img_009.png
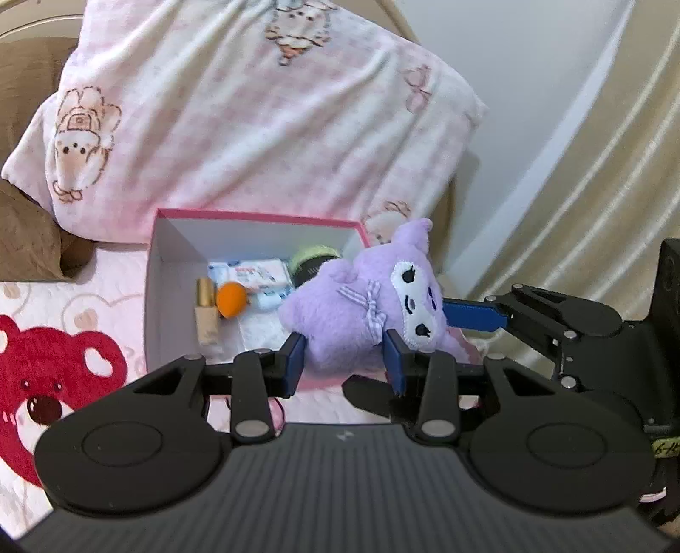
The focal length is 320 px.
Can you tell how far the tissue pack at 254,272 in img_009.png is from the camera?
~410mm.
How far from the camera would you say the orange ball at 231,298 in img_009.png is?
~355mm.
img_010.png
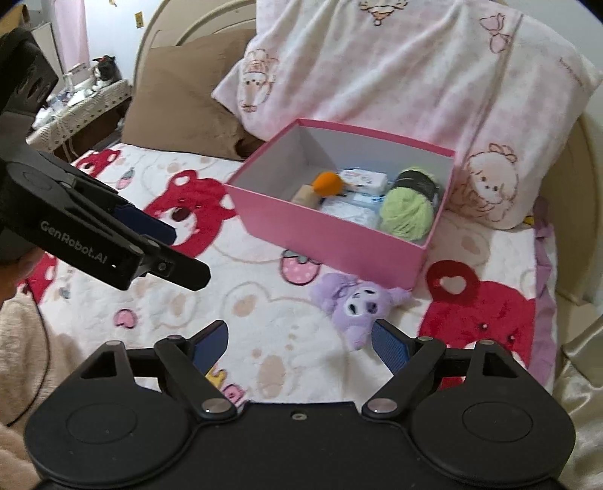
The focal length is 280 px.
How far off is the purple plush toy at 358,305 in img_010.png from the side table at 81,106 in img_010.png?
~1604mm.
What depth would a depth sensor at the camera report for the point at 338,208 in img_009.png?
~453mm.
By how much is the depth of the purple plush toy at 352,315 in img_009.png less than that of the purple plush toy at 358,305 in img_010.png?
160mm.
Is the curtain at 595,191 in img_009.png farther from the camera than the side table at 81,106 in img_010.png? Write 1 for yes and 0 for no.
0
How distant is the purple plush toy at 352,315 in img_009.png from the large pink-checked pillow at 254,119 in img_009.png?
~298mm.
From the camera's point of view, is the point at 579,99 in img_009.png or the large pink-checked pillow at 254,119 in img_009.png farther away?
The point at 579,99 in img_009.png.
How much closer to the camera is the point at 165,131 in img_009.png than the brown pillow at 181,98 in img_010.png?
293mm.
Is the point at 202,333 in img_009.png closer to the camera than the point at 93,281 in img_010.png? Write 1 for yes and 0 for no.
1
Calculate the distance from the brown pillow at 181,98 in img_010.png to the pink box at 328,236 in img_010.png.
~576mm.
